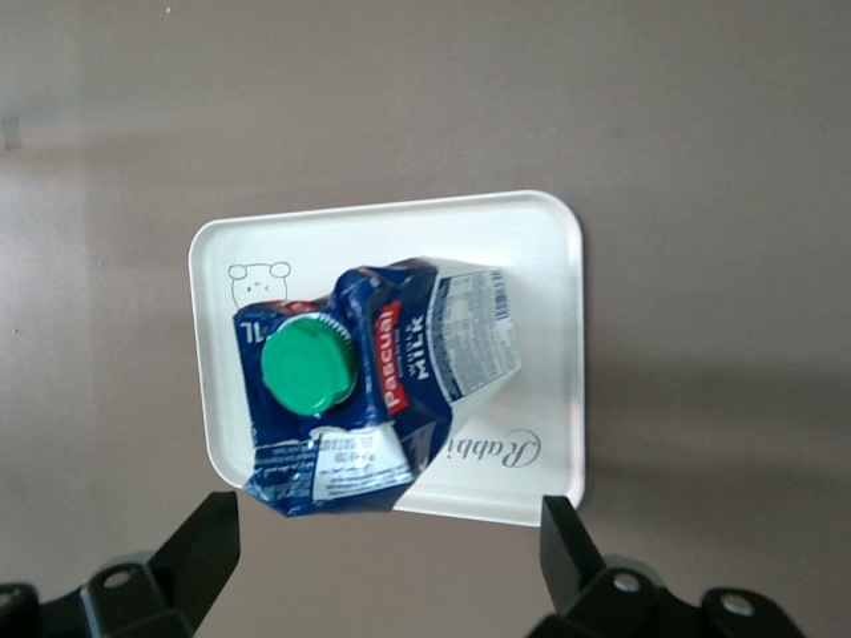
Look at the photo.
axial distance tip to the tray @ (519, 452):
17.7 centimeters
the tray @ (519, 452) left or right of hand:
right
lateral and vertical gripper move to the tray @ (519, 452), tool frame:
7.3 centimeters to the right and 5.0 centimeters down
